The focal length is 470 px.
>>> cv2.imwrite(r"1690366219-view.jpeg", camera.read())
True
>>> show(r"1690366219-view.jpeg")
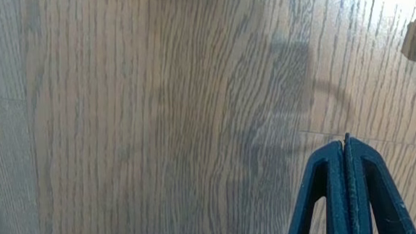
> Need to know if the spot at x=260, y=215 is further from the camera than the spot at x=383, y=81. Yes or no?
yes
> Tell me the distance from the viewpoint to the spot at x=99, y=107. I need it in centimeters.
44.9 centimetres
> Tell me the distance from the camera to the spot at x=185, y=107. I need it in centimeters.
42.8 centimetres
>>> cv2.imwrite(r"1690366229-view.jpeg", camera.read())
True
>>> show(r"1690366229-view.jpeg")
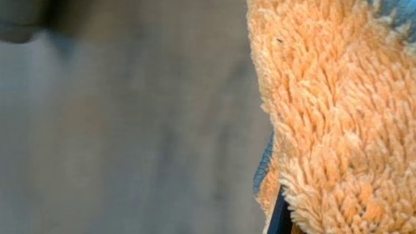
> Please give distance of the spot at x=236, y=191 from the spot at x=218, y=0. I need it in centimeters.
16.0 centimetres
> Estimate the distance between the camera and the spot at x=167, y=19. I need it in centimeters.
45.6 centimetres
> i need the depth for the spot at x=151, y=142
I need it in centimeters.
52.0 centimetres
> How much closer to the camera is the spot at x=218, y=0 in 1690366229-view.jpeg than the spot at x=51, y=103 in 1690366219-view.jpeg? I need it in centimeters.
6.6 centimetres
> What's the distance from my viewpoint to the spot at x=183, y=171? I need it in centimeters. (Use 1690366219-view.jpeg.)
44.4 centimetres
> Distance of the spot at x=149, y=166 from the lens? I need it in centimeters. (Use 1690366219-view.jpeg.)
45.2 centimetres
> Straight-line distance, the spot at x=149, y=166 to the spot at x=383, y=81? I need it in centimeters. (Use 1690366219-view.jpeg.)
22.5 centimetres
